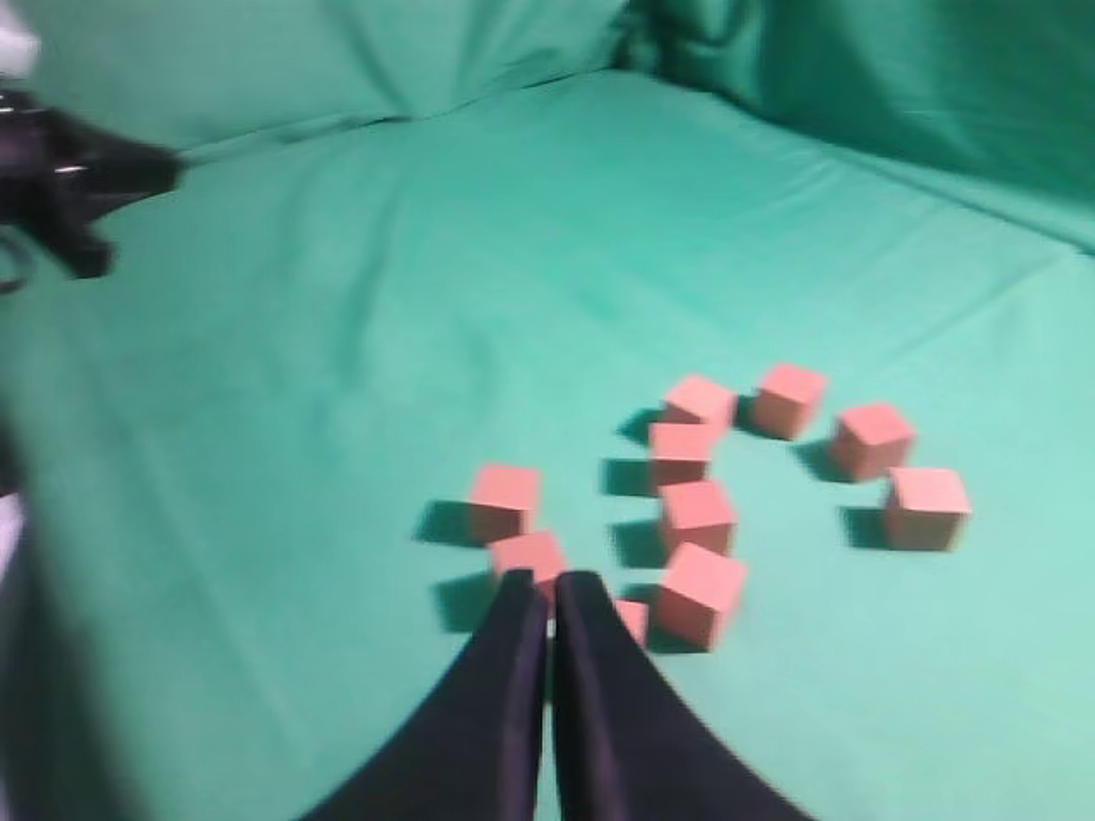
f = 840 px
For the cube @ <702, 585>, the width is 3.3 cm.
